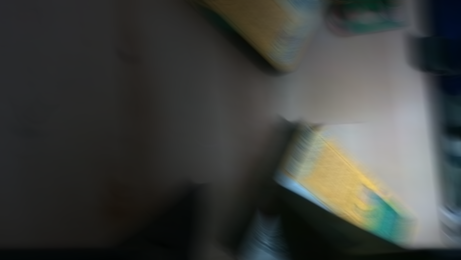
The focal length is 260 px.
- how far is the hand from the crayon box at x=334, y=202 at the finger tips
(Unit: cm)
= 5.6
